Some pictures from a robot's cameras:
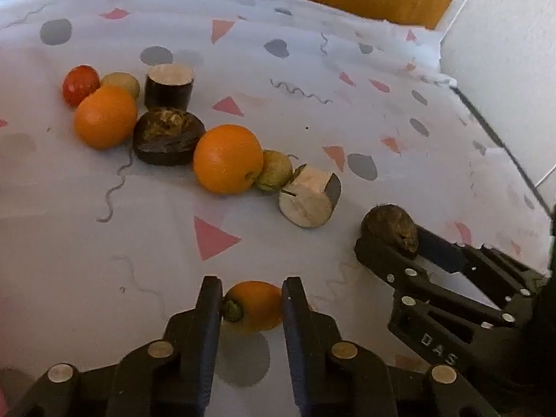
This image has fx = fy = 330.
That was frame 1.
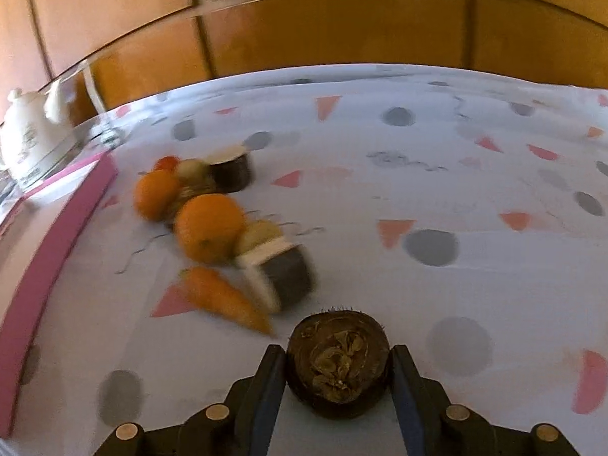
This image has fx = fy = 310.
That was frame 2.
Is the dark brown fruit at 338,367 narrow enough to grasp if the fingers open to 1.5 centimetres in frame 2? nope
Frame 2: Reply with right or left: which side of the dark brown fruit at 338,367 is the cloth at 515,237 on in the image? right
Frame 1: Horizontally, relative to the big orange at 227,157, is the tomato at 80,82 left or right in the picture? left
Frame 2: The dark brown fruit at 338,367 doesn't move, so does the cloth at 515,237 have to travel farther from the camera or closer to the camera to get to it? closer
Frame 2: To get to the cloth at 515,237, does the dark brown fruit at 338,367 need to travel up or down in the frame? up
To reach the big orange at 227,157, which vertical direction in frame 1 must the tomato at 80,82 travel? down
